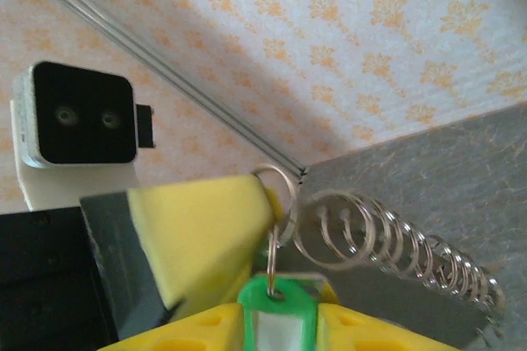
| distance from camera to the green key | 9.0 centimetres |
